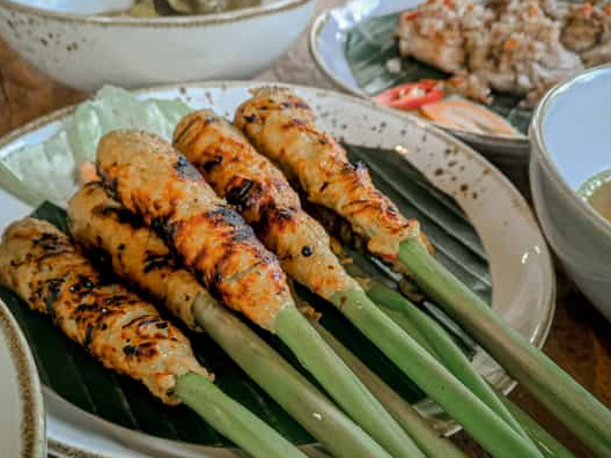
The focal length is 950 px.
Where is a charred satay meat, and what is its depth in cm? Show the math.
Pixel: (94, 307)
Edges: (4, 235), (210, 376)
Apparent size = sqrt((210 - 4)**2 + (376 - 235)**2) = 250 px
Actual size ~ 8.8 cm
Depth = focal length * actual size / apparent size = 950 * 8.8 / 250 = 33.4 cm
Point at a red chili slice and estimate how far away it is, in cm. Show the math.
Pixel: (411, 95)
Edges: (376, 101), (442, 89)
Apparent size = sqrt((442 - 376)**2 + (101 - 89)**2) = 67 px
Actual size ~ 3.9 cm
Depth = focal length * actual size / apparent size = 950 * 3.9 / 67 = 55.3 cm
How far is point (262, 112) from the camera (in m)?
0.407
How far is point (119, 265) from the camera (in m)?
0.363
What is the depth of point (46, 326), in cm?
35.0
